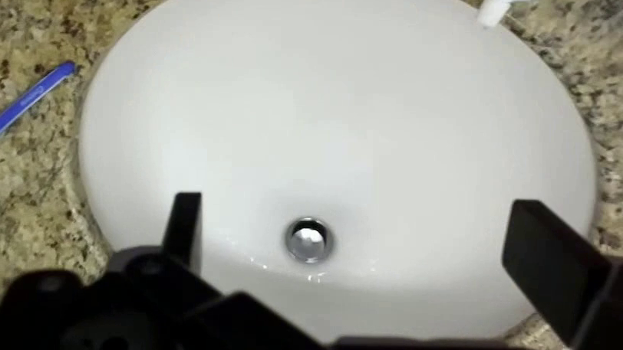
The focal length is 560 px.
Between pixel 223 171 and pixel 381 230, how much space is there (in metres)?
0.15

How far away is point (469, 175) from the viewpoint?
0.45 m

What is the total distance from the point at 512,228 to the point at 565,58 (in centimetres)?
26.0

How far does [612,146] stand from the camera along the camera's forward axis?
40.0 cm

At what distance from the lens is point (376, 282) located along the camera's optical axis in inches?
19.72

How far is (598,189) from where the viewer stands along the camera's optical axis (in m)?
0.42

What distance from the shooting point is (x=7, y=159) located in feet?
1.56

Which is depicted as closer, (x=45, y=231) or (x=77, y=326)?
(x=77, y=326)

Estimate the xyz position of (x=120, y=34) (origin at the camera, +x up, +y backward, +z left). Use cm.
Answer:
(11.1, -42.6, 15.0)

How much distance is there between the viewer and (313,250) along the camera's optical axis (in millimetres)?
513

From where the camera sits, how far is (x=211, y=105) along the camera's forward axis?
46.5 cm

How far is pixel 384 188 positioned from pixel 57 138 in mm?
279

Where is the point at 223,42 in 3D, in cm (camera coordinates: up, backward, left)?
(10.4, -43.2, 6.9)

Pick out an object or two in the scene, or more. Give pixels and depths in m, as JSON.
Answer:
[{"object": "toothbrush", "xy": [21, 106], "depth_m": 0.443}, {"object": "basin", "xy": [333, 86], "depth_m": 0.443}]

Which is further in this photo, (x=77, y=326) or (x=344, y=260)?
(x=344, y=260)

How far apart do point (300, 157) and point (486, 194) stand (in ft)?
0.49

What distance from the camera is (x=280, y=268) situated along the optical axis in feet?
1.75

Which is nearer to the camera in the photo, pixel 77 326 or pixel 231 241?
pixel 77 326
